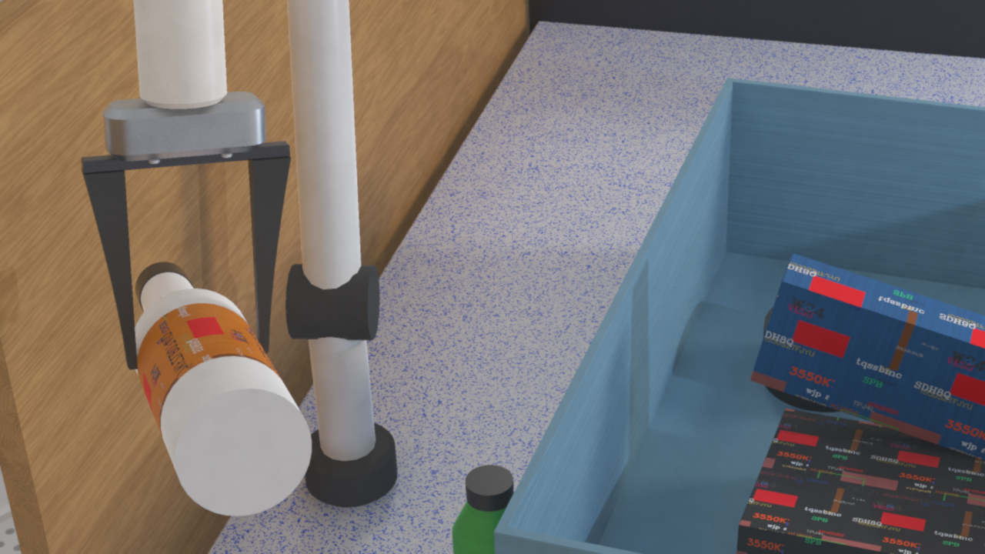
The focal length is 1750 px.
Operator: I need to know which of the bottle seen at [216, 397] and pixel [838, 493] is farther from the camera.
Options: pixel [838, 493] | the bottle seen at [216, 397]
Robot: pixel [838, 493]
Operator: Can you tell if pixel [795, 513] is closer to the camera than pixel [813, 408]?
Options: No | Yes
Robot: Yes
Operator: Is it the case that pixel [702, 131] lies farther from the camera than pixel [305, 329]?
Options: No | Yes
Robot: Yes
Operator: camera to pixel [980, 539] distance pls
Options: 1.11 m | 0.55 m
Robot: 1.11 m
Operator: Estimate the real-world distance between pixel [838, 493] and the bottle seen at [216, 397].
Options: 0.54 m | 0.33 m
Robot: 0.54 m
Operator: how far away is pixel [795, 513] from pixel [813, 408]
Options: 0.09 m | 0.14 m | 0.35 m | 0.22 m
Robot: 0.22 m
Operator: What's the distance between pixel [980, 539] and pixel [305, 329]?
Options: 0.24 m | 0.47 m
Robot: 0.47 m
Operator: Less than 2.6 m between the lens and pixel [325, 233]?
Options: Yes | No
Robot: Yes
